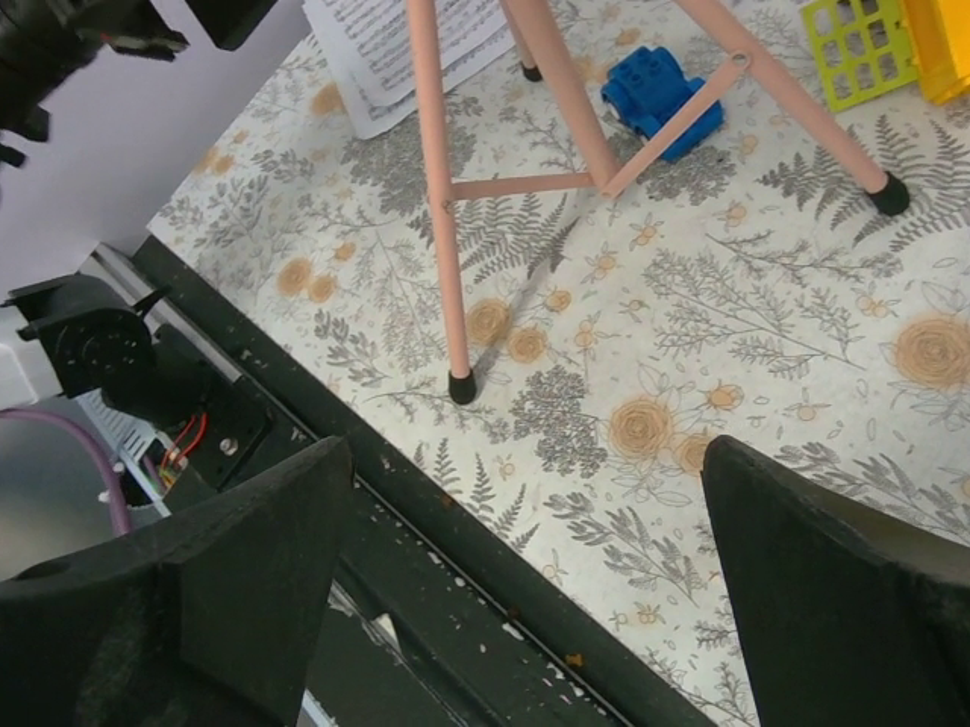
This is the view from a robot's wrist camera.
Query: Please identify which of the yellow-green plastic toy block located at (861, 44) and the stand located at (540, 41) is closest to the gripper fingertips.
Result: The stand
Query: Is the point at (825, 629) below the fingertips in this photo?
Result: Yes
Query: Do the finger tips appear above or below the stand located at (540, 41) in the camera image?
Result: Below
